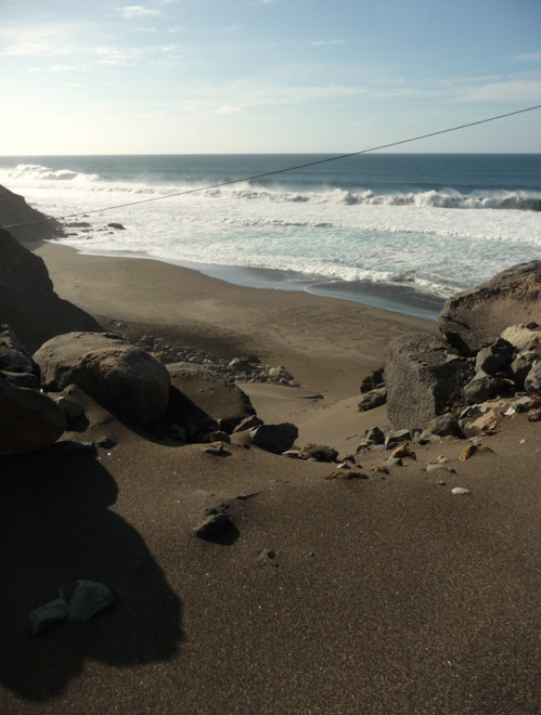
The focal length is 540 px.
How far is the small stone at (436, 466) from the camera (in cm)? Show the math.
Endpoints: (425, 469), (445, 464)
Actual size ≈ 13.2 cm
Size in pixels = √((445 − 425)² + (469 − 464)²) = 21 px
Distance = focal length × actual size ÷ size in pixels = 540 × 13.2 ÷ 21 = 339.4 cm
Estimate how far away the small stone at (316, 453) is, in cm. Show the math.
Endpoints: (300, 450), (338, 455)
Actual size ≈ 29.5 cm
Size in pixels = √((338 − 300)² + (455 − 450)²) = 38 px
Distance = focal length × actual size ÷ size in pixels = 540 × 29.5 ÷ 38 = 419.2 cm
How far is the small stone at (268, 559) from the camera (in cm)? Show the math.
Endpoints: (258, 557), (279, 565)
Actual size ≈ 11.2 cm
Size in pixels = √((279 − 258)² + (565 − 557)²) = 22 px
Distance = focal length × actual size ÷ size in pixels = 540 × 11.2 ÷ 22 = 274.9 cm
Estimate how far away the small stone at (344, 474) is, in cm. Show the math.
Endpoints: (326, 476), (367, 476)
Actual size ≈ 25.7 cm
Size in pixels = 367 − 326 = 41 px
Distance = focal length × actual size ÷ size in pixels = 540 × 25.7 ÷ 41 = 338.5 cm
